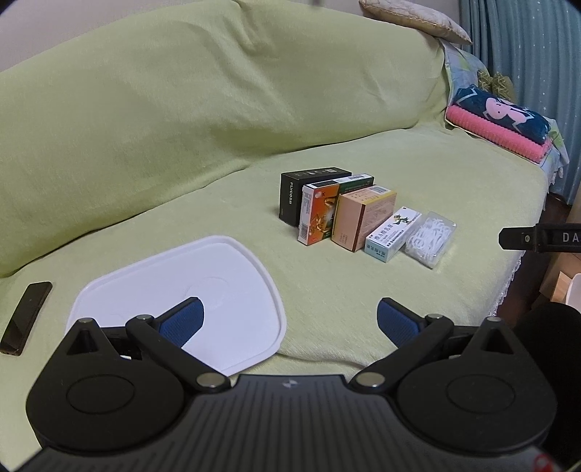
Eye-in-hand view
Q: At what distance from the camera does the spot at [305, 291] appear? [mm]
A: Around 323 mm.
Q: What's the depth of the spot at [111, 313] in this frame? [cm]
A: 29.0 cm, roughly.
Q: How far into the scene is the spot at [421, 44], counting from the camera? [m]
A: Estimated at 0.802 m.
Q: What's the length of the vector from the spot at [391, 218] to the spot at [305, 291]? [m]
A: It comes to 0.193 m.
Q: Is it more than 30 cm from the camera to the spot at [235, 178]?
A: Yes.
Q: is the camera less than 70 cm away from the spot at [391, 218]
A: Yes.
